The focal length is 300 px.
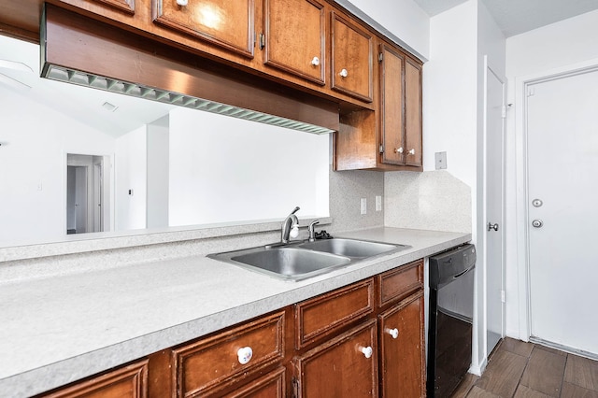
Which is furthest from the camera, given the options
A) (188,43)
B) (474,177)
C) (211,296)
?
(474,177)

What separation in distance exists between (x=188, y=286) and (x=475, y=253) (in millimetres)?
1727

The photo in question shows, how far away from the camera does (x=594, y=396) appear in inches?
68.7

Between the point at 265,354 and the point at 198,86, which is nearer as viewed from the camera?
the point at 265,354

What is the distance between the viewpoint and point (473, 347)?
1.97 meters

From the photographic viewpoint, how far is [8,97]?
5152 mm

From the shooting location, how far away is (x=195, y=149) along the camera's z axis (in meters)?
4.04

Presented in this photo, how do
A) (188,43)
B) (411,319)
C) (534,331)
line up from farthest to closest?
(534,331), (411,319), (188,43)

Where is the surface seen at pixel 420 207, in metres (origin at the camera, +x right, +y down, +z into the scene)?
(0.90, 0.07, 2.24)

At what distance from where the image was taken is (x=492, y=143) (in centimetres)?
224

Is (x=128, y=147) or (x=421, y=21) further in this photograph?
(x=128, y=147)

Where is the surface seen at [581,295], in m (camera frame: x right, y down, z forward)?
(2.06, 0.71, 2.21)

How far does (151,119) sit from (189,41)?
15.6ft

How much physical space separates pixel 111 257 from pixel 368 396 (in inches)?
42.9

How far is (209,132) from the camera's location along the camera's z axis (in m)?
3.78

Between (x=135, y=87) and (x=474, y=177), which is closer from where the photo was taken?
(x=135, y=87)

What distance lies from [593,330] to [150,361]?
2.93 m

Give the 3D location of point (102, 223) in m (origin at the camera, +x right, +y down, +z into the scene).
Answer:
(-4.77, 0.60, 7.36)

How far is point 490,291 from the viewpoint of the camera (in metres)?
2.18

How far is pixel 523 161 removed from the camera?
242 centimetres

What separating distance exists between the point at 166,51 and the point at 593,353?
3241mm

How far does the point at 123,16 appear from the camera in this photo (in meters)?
0.88

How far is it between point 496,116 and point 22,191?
7009 mm
